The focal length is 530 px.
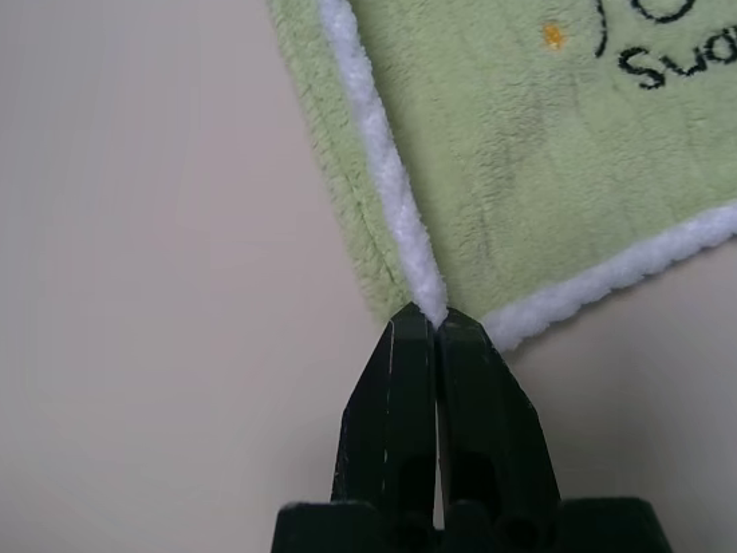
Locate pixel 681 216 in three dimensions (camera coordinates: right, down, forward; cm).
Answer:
(8.4, -1.6, 14.0)

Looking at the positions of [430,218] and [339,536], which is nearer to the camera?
[339,536]

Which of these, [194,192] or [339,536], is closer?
[339,536]

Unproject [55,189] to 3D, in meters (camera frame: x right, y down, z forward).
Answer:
(-0.094, -0.026, 0.160)

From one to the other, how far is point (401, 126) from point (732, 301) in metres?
0.11

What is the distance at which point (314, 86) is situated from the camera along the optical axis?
0.14m

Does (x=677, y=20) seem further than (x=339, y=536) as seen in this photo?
Yes

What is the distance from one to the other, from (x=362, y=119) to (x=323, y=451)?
95 millimetres

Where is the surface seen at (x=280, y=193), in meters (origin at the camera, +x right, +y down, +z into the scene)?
(-0.026, -0.024, 0.157)

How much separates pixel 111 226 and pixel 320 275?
65 millimetres

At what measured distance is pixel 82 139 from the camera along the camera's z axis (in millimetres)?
160

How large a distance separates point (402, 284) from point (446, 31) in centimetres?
7.1

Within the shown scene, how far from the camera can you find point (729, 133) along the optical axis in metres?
0.14

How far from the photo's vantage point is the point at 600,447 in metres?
0.15

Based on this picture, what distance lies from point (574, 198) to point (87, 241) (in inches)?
5.56

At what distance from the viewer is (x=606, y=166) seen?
0.14m

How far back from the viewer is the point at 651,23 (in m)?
0.15

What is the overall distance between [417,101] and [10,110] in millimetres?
124

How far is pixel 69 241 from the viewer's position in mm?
159

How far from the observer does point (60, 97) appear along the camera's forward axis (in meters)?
0.16

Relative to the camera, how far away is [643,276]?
14.6 centimetres
